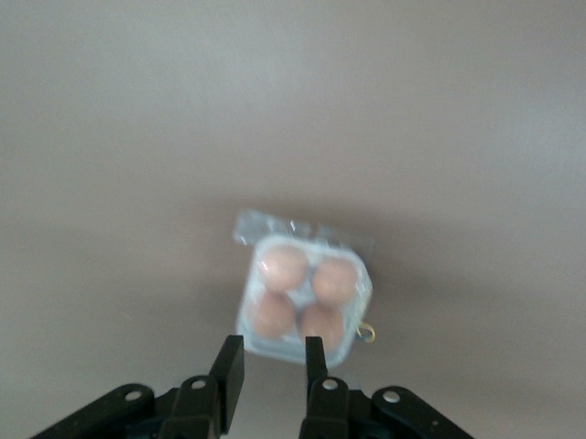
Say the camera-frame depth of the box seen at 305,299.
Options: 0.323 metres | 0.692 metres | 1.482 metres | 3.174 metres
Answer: 0.323 metres
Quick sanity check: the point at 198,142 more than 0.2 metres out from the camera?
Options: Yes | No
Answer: Yes
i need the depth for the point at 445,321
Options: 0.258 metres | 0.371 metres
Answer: 0.371 metres
